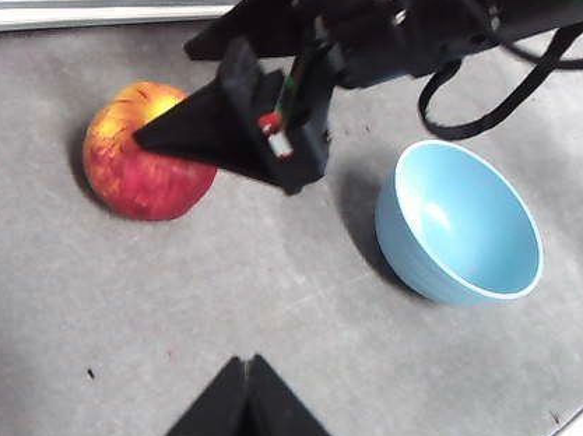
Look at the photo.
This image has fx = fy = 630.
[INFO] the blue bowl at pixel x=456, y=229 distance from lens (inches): 19.2
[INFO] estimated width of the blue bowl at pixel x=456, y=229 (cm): 11.9
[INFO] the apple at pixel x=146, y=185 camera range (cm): 33.4
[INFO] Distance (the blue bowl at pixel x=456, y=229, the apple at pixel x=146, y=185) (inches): 10.4
